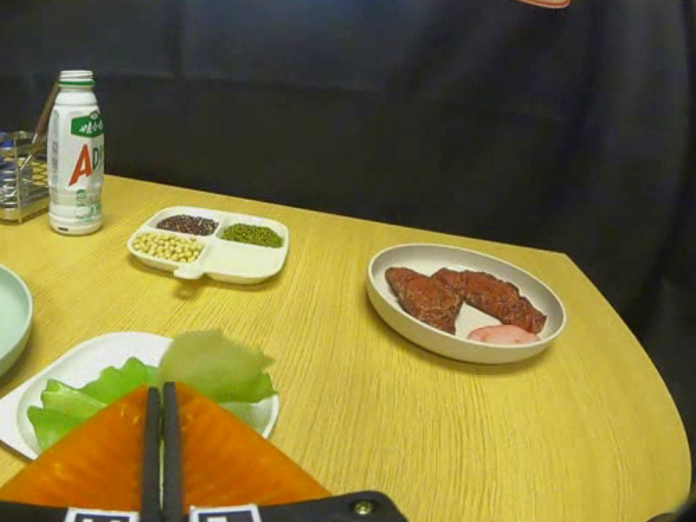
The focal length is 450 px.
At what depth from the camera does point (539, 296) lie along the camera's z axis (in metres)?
0.447

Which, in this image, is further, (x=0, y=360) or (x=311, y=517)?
(x=0, y=360)

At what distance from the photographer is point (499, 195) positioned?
2.270ft

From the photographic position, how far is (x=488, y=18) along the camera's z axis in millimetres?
572

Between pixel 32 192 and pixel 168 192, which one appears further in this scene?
pixel 168 192

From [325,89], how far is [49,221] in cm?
43.7

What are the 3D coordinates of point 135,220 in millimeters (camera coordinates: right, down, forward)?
(-257, -56, 509)

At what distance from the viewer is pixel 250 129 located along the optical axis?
64.6cm

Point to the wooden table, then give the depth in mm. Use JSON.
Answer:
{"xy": [443, 444], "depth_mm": 267}

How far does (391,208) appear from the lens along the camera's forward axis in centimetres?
70.2

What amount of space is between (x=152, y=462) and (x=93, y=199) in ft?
1.434

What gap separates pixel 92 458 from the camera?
0.290ft

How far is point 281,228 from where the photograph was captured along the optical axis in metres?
0.519

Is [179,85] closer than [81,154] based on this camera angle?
No

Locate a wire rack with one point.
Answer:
[11,175]

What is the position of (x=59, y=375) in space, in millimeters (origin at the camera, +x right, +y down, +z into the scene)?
(-171, 89, 234)

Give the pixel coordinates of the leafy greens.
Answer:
[196, 371]

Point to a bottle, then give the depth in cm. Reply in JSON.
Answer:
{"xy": [74, 152], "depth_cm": 39.3}

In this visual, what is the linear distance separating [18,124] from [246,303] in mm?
661

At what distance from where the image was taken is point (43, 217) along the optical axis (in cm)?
46.2

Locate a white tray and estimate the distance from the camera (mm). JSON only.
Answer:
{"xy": [85, 364], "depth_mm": 254}

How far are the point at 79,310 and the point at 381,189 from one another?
1.597ft
